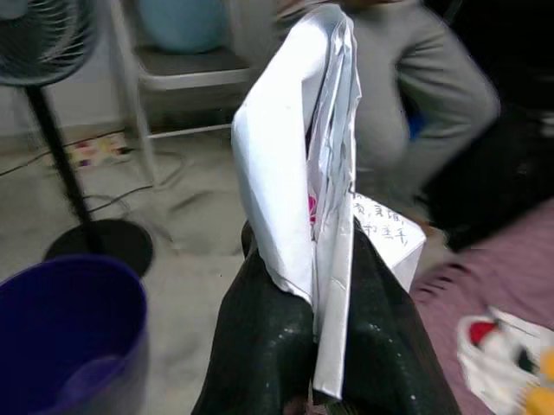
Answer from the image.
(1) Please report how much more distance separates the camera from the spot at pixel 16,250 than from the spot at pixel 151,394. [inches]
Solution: 7.7
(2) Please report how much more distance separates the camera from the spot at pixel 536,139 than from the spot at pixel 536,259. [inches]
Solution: 16.7
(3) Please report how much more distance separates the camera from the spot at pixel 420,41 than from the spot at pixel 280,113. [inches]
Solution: 30.9
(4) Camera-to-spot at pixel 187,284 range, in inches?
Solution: 37.2
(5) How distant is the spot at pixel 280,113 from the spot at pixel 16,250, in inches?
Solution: 45.8
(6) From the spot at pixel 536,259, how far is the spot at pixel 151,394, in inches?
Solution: 30.8
